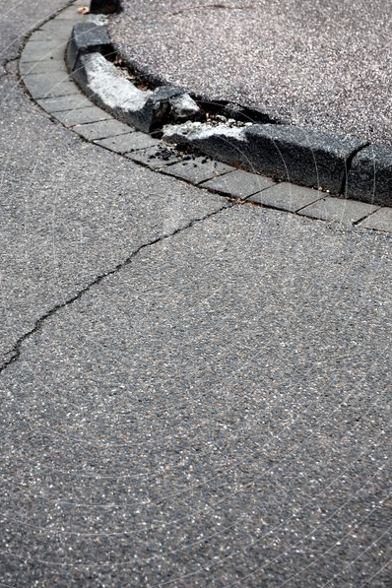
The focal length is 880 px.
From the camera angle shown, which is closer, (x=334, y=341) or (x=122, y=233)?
(x=334, y=341)

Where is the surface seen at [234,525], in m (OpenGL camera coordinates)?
(0.11, -0.64, -2.47)

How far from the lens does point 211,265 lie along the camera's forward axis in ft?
11.6

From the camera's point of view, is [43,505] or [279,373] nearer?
[43,505]

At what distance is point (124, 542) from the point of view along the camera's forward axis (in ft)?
7.95

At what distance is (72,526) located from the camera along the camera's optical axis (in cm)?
247

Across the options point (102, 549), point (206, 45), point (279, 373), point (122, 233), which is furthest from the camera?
point (206, 45)

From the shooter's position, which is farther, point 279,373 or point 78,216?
point 78,216

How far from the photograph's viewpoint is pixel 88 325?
126 inches

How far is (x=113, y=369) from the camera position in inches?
118

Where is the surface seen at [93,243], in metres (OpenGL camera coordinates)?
(-0.43, 0.21, -3.67)

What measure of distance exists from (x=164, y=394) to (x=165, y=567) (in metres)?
0.66

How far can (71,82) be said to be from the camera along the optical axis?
523 cm

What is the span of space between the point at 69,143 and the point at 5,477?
7.56 feet

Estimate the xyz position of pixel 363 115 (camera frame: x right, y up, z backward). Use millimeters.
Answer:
(841, 893, -4389)

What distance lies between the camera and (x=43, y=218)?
3.83m

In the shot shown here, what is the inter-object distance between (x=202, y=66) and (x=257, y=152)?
102 centimetres

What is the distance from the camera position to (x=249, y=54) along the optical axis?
508cm

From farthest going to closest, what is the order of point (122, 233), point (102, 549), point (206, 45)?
point (206, 45), point (122, 233), point (102, 549)

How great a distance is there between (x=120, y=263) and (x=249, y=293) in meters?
0.55

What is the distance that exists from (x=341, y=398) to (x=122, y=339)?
31.3 inches

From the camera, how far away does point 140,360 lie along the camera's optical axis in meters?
3.03

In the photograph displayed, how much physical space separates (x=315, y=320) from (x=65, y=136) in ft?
6.50
